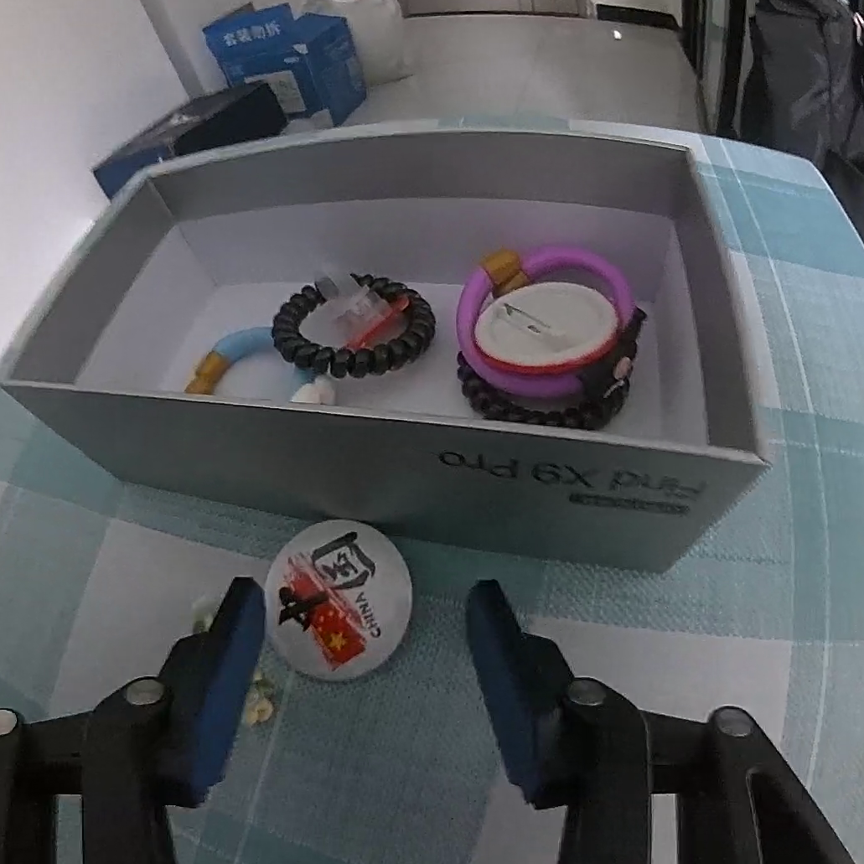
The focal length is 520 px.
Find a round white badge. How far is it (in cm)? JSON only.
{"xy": [337, 587], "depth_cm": 12.9}
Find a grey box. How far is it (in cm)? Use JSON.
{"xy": [202, 247], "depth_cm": 18.9}
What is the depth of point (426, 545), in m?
0.137
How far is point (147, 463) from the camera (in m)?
0.143
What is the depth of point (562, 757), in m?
0.063
